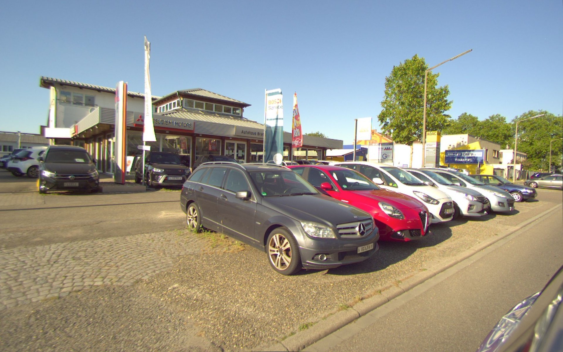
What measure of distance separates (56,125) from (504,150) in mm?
93059

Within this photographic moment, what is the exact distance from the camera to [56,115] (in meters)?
27.3

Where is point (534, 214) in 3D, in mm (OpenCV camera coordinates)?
(9160, 1436, 10359)

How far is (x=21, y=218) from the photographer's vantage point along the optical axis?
6.18m

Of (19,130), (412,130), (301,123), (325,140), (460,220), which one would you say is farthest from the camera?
(19,130)

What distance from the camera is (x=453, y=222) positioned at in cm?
815

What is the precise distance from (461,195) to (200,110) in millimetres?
20161

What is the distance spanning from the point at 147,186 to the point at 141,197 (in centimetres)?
290

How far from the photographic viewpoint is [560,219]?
9.55m

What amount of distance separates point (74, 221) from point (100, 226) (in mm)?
745

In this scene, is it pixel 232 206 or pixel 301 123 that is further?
pixel 301 123

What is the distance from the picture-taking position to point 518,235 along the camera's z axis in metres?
7.18

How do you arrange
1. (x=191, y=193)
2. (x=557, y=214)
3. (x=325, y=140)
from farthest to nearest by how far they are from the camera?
1. (x=325, y=140)
2. (x=557, y=214)
3. (x=191, y=193)

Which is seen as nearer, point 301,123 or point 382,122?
point 301,123

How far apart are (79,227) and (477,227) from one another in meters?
9.23

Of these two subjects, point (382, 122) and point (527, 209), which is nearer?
point (527, 209)

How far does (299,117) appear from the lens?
16663 mm

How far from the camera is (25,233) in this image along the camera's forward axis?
519 centimetres

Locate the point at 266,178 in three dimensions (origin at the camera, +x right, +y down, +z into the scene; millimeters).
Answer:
(-200, 92, 5014)

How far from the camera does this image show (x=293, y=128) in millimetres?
17360

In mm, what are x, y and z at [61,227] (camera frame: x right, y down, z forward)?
(-4255, 1045, 5736)

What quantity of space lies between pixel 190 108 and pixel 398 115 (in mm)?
24534

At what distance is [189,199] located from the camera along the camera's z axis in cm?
618
